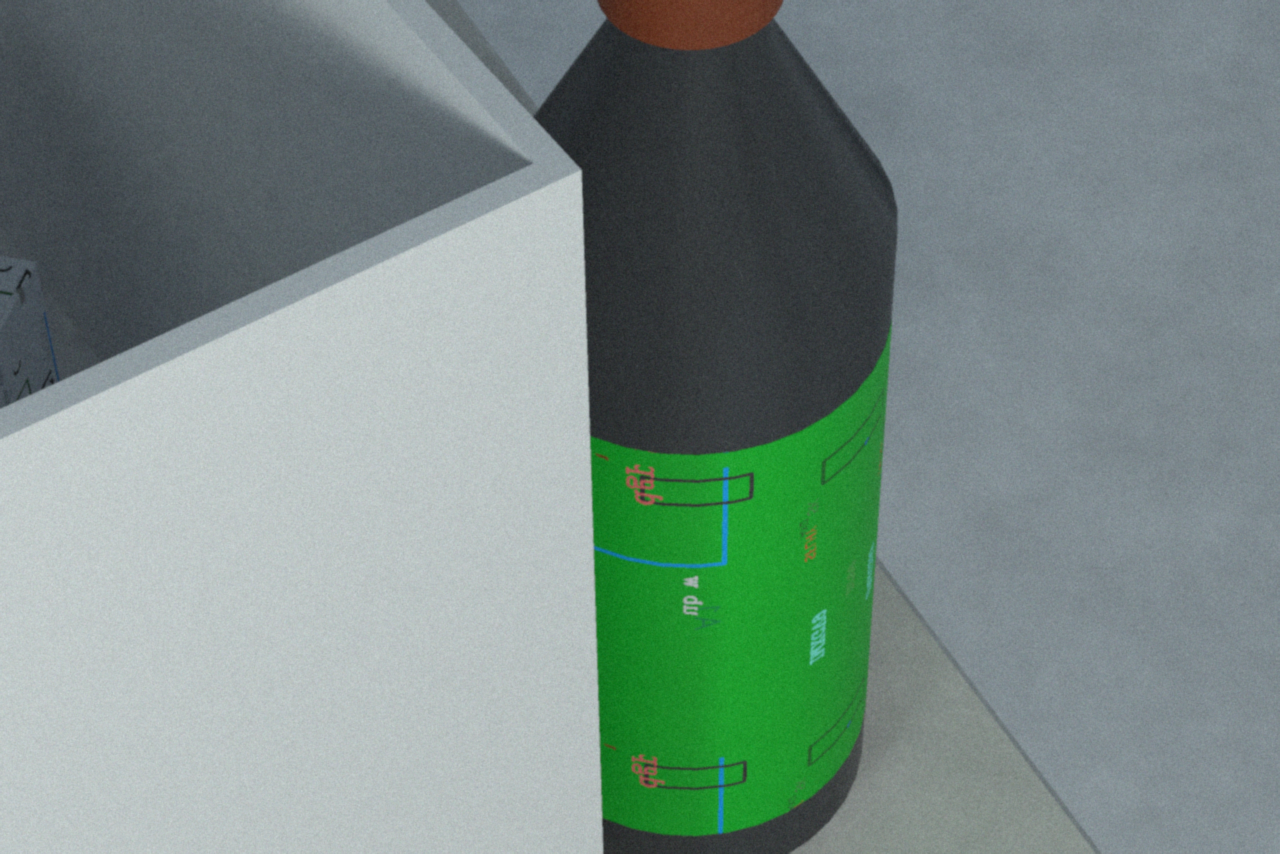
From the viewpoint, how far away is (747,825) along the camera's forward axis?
0.641 m

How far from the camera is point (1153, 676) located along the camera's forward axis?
1.665 metres

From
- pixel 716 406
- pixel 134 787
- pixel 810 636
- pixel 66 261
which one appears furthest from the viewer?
pixel 66 261

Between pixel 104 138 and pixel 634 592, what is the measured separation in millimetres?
151

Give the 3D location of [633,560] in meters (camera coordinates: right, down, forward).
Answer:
(-0.001, 0.023, 0.580)

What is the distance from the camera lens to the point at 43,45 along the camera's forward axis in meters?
0.666

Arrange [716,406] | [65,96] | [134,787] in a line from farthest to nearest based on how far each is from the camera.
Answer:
[65,96]
[716,406]
[134,787]

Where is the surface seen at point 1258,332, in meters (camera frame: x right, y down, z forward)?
(0.334, -0.051, 1.817)

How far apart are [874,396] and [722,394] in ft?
0.131

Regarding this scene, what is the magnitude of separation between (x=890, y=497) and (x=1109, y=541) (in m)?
0.115

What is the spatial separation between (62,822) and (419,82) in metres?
0.121

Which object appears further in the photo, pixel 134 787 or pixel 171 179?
pixel 171 179

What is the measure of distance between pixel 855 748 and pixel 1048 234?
1.235 metres

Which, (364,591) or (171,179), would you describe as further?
(171,179)

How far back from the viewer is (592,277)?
54.0cm

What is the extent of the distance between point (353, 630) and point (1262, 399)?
4.367 feet

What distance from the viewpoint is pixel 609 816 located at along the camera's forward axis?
642mm

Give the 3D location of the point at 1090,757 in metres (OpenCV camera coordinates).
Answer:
(0.219, 0.160, 1.633)

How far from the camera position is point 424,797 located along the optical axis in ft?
1.803

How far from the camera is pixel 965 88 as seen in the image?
76.58 inches

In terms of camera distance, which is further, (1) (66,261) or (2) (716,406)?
(1) (66,261)

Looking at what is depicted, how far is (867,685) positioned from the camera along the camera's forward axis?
0.682 metres

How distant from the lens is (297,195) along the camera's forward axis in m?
0.567
